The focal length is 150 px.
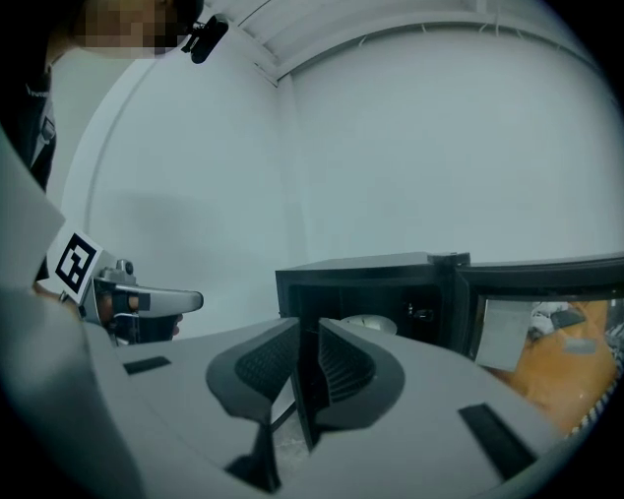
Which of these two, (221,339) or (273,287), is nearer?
(221,339)

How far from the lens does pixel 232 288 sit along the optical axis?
56.4 cm

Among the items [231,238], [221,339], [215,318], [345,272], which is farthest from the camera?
[231,238]

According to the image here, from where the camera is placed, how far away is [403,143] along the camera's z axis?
59.0 cm

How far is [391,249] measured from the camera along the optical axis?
664 millimetres

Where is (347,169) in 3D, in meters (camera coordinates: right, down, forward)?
(0.199, -0.441, 0.753)

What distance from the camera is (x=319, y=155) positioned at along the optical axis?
83.7 centimetres

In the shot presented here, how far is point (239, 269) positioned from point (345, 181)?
0.70m

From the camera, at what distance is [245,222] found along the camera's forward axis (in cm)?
65.8

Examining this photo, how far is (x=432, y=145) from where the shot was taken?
0.51m

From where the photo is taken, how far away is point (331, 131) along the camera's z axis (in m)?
0.79

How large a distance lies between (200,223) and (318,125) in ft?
3.10

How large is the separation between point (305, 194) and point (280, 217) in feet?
0.69

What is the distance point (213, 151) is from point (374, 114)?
2.895 ft

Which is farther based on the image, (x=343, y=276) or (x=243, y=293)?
(x=243, y=293)

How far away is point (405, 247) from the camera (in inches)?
24.79

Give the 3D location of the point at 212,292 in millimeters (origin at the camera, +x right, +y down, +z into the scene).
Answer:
(-375, 164, 487)

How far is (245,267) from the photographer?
2.073 ft

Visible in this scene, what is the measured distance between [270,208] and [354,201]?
1.526 feet

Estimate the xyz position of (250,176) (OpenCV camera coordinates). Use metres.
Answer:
(-0.321, -0.381, 0.699)

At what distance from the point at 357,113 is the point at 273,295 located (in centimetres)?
117.3

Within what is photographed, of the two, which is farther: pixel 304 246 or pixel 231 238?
pixel 304 246

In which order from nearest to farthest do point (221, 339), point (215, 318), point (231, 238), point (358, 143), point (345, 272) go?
1. point (221, 339)
2. point (345, 272)
3. point (215, 318)
4. point (231, 238)
5. point (358, 143)
